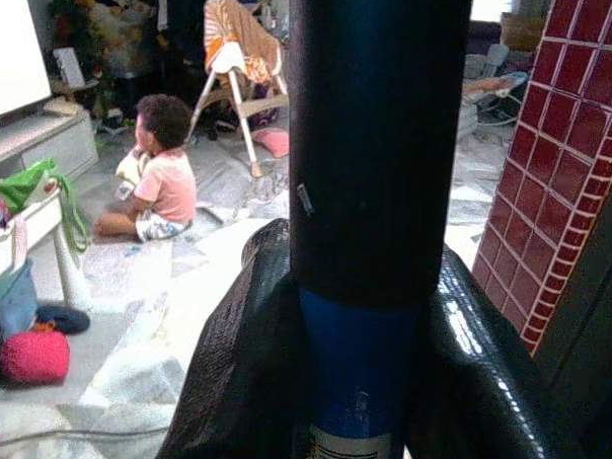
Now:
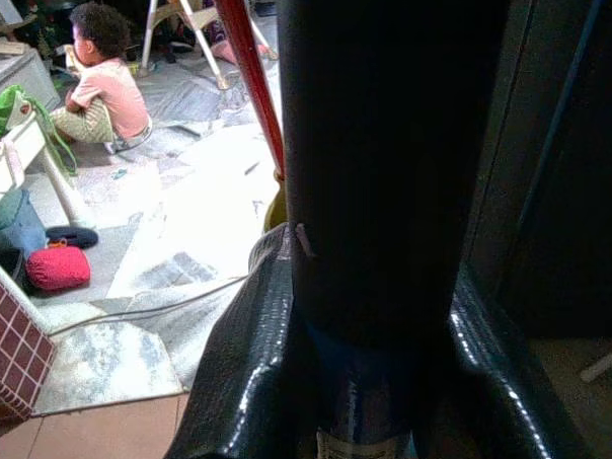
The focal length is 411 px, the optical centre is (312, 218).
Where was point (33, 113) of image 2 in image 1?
[57, 191]
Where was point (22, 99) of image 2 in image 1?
[49, 178]
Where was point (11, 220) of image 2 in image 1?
[2, 295]
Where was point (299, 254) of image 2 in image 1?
on the gripper
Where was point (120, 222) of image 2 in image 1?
[117, 308]
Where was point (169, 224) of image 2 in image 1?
[168, 321]
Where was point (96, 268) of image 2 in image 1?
[77, 362]
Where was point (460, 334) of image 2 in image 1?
on the gripper
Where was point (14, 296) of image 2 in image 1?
out of view
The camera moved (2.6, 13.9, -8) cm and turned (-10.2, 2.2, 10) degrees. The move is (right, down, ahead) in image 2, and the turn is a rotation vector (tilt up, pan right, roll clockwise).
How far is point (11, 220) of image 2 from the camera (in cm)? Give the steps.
Same point in image 1: (2, 295)
Lens distortion: small
Without the rotation = (2, 295) rotated by (10.2, -2.2, -10) degrees = (-2, 276)
Parallax in y = 276 - 220 = 56 px
Pixels from centre = 276 - 218 = 58 px
Depth = (focal length * move down - pixels from centre * move ahead) / parallax = (411 * 13.9 - 58 * (-8)) / 56 = (5712.9 - (-464)) / 56 = 6176.9 / 56 = 110.3 cm
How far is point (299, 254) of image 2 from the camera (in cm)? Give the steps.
Same point in image 1: it moves with the camera, so can't triangulate
Depth ~ 6.0 cm
